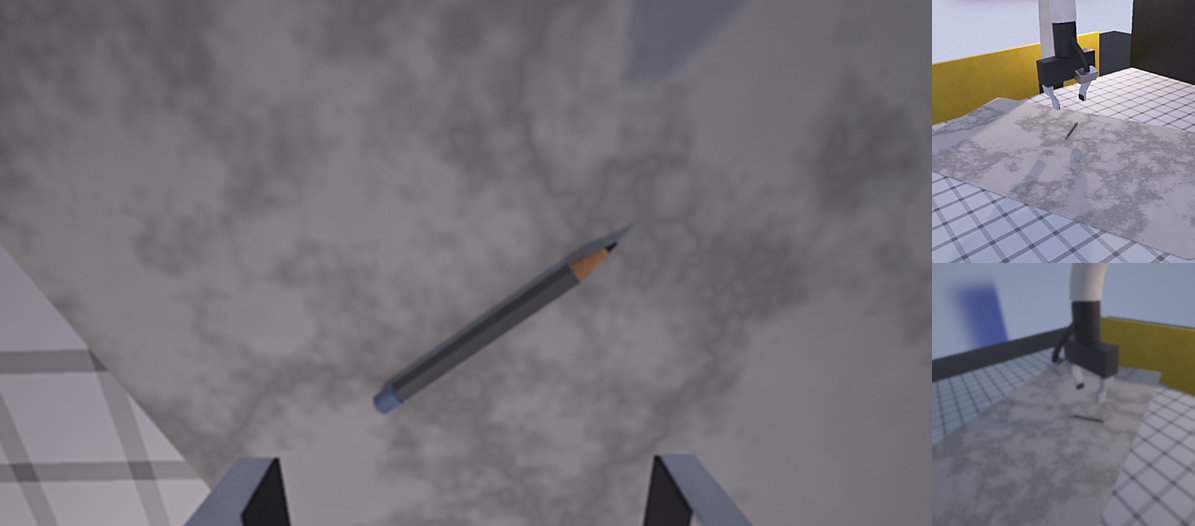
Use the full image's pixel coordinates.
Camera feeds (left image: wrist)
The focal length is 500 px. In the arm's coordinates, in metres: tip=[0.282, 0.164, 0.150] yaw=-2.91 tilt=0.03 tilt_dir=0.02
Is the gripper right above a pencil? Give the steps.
Pencil: at (487, 330)
Spot straight below the gripper: (473, 353)
Error right in the image ≈ 0.005 m
Error up in the image ≈ 0.011 m
Image right, in the arm's axes = (cos(yaw), sin(yaw)) = (cos(-2.91), sin(-2.91)) = (-0.973, -0.230)
Image up, in the arm's axes = (-sin(yaw), cos(yaw)) = (0.230, -0.973)
Move = error right × image right + error up × image up = 0.005 × (-0.973, -0.230) + 0.011 × (0.230, -0.973) = (-0.002, -0.012) m
New position = tip + move = (0.282, 0.164) + (-0.002, -0.012) = (0.280, 0.152) m
Distance to move = √((-0.002)² + (-0.012)²) = 0.012 m
Lined up (within 0.02 m)? 0.012 < 0.02, so yes
